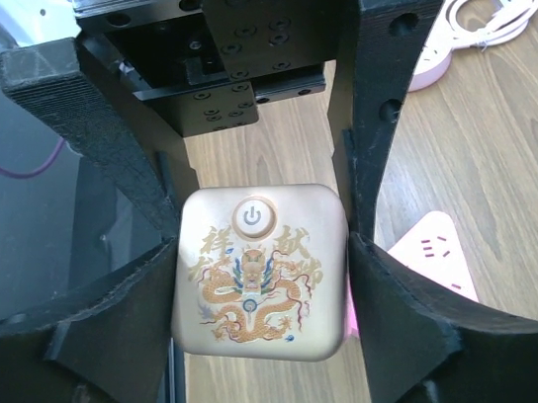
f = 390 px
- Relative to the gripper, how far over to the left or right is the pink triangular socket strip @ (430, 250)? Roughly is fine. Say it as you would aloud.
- right one hundred thirty-four millimetres
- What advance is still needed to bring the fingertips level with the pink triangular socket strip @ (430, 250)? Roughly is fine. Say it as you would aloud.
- ninety-five millimetres
